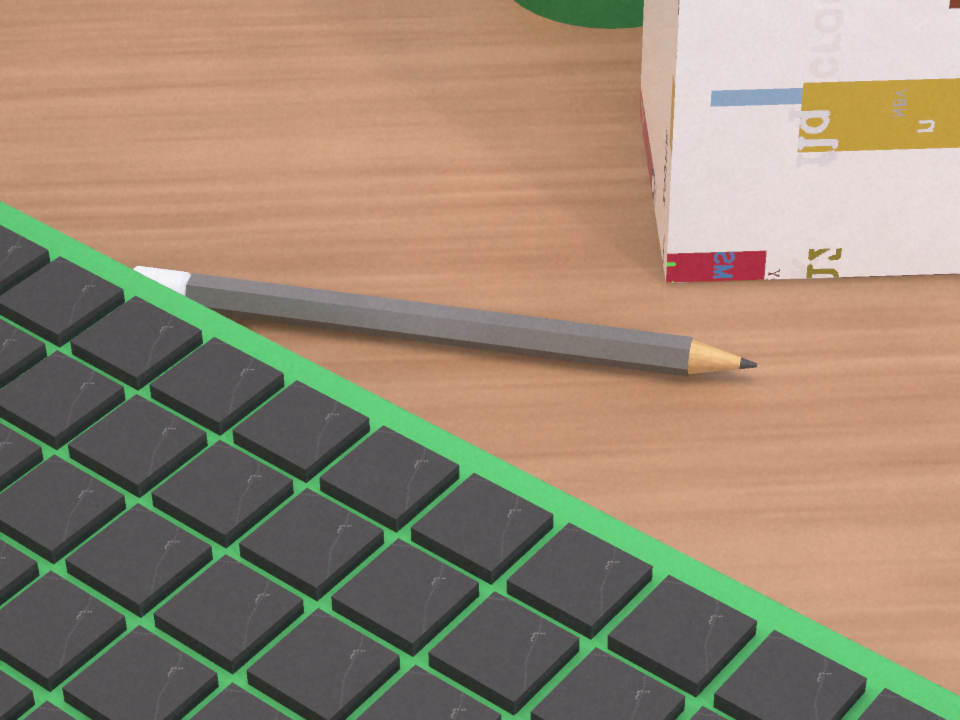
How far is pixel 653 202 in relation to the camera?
46.0 cm

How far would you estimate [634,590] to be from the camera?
1.175 feet

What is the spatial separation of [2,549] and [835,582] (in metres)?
0.133

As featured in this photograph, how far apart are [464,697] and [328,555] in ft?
0.119

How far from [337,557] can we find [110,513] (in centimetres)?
3.9

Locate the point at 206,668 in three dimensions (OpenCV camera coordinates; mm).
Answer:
(-40, 45, 345)

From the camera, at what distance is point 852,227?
43.4cm

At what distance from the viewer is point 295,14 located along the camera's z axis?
20.38 inches

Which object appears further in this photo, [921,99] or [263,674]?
[921,99]

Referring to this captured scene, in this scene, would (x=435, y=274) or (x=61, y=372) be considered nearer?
(x=61, y=372)

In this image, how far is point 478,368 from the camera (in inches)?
16.66

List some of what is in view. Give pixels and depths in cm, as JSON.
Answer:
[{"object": "pencil", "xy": [450, 325], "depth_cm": 42.4}]

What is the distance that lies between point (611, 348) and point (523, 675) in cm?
9.1

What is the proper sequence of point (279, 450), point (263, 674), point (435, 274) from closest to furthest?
point (263, 674)
point (279, 450)
point (435, 274)

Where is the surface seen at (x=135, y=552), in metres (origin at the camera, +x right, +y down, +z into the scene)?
(-0.053, 0.030, 0.364)

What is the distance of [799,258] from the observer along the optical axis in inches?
17.24

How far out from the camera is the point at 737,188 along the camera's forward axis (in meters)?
0.427

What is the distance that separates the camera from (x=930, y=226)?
434mm
